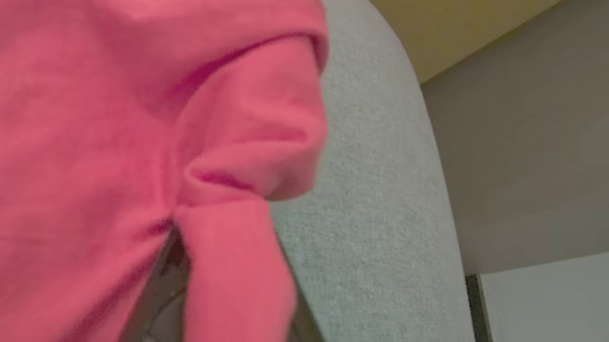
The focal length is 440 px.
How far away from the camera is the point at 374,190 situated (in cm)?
24.4

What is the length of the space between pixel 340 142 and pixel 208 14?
0.353ft

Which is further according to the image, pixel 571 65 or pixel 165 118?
pixel 571 65

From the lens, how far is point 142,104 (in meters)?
0.16

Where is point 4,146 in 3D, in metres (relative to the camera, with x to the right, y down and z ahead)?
(-0.095, -0.008, 0.125)

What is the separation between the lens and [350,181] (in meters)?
0.23

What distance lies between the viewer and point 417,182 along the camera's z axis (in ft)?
0.93

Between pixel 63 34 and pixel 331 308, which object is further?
pixel 331 308

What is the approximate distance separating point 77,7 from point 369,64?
0.20 metres

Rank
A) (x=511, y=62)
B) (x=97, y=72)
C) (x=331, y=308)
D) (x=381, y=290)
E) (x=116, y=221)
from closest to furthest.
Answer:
(x=116, y=221)
(x=97, y=72)
(x=331, y=308)
(x=381, y=290)
(x=511, y=62)

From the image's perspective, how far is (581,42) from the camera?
0.46m

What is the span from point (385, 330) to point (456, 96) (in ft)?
1.32

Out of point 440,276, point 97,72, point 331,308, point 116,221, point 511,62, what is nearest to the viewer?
point 116,221

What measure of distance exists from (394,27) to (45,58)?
37.9 cm

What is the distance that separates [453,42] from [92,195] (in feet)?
1.48

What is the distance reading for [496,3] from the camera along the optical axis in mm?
454

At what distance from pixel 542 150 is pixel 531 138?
1.5 centimetres

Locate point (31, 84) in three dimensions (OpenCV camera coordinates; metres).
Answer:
(-0.094, -0.030, 0.137)

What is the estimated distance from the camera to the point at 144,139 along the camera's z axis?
0.15m

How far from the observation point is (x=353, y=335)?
191mm

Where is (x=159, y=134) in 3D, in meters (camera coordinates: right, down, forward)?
(-0.053, -0.014, 0.155)

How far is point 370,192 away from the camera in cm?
24.1

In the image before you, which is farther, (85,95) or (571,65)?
(571,65)
